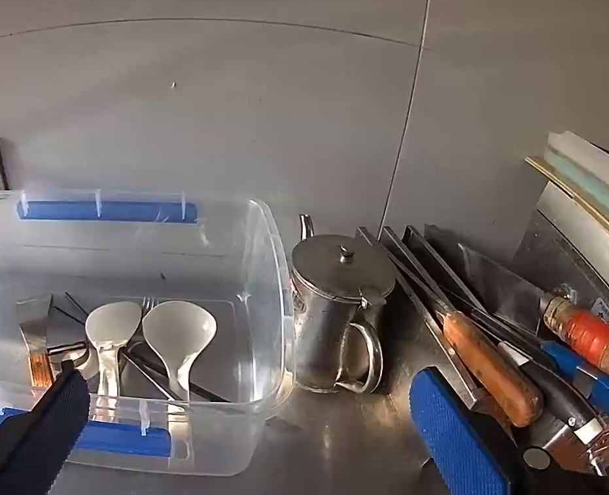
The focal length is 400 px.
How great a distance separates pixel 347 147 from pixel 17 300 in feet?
1.528

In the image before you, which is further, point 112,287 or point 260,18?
point 112,287

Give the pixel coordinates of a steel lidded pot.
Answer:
(337, 314)

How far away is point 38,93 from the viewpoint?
0.372m

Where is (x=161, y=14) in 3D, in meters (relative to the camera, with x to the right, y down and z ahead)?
(-0.137, -0.241, 0.346)

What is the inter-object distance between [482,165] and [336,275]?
0.265 m

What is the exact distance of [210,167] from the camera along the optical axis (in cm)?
45.3

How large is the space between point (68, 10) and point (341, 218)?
405mm

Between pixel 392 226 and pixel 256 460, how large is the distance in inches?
12.63

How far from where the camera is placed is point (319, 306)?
345mm

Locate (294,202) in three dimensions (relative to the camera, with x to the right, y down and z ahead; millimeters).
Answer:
(-12, -54, 486)

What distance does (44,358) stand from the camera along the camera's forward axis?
14.58 inches

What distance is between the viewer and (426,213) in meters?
0.506

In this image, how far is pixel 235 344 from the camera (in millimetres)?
460

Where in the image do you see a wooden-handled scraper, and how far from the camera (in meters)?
(34, 327), 0.403 meters

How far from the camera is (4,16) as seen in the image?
31.0cm

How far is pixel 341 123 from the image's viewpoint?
1.427 feet

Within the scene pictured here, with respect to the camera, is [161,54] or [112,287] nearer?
[161,54]
